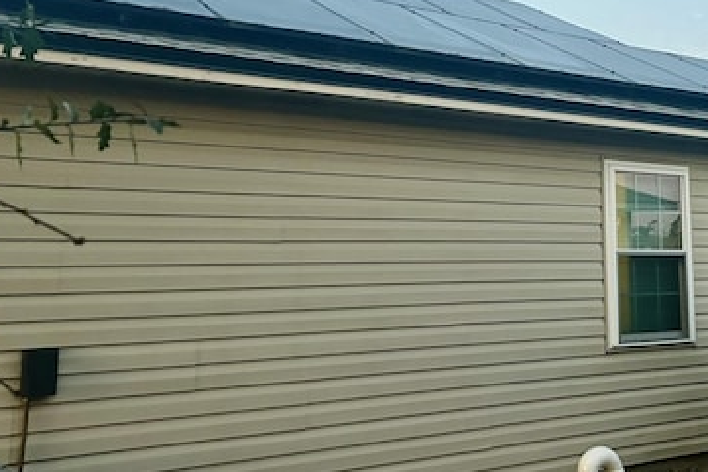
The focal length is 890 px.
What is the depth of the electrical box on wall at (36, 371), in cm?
405.9
